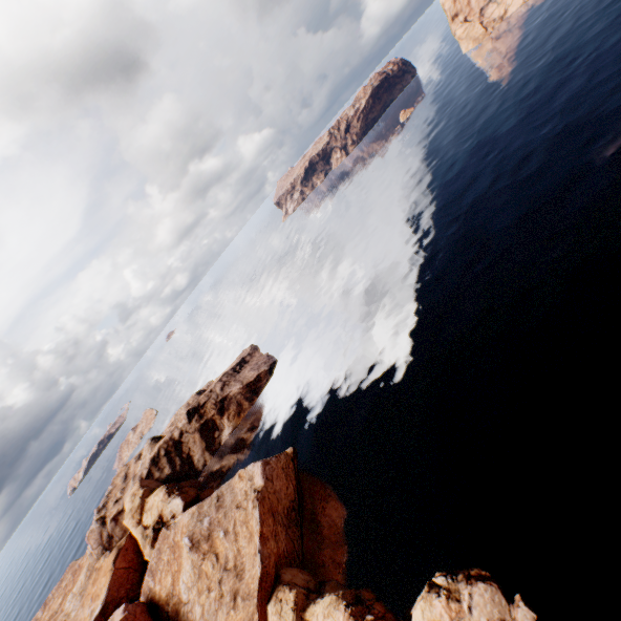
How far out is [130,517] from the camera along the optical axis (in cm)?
6041

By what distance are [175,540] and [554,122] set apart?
82172 millimetres

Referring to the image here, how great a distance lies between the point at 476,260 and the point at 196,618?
54.9m

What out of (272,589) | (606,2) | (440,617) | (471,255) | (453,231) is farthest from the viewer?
(606,2)

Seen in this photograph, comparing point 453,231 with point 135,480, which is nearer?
point 453,231

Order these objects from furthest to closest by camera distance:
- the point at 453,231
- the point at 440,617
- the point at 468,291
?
the point at 453,231, the point at 468,291, the point at 440,617

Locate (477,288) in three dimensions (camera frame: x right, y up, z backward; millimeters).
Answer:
(20993, 2701, -41867)

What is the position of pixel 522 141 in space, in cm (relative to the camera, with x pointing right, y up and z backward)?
(3468, 2761, -5468)

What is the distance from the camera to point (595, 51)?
54.4 m

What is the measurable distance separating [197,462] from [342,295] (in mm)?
47499

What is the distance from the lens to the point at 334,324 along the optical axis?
6644cm

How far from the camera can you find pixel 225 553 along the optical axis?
127ft

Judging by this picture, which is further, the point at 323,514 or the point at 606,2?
the point at 606,2

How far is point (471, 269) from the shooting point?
148 feet

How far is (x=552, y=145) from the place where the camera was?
158ft

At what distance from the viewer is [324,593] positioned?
29854 millimetres

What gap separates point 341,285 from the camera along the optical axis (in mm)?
75440

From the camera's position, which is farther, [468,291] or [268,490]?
[468,291]

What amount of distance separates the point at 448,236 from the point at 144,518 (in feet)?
235

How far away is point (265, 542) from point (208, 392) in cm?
4629

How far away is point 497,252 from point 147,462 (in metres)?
77.3

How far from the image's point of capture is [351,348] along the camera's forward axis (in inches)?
2200

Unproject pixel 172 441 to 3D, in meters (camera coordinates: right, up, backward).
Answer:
(-29.67, -28.17, -72.41)
